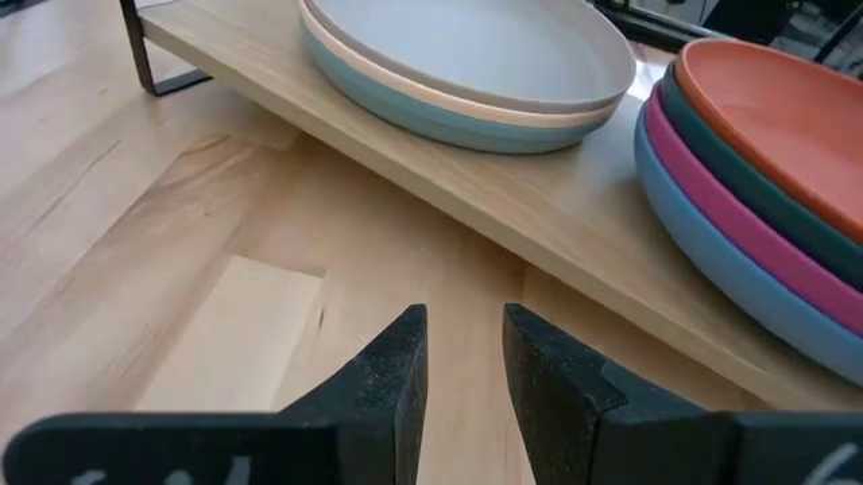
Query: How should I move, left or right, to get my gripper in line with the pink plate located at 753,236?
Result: I'd say right.
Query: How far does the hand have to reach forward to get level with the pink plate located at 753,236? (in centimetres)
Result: About 3.6 centimetres, forward only.
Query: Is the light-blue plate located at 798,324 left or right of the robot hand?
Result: Right, no doubt.
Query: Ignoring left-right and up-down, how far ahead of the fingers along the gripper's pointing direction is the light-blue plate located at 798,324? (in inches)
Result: Close to 1.1 inches.
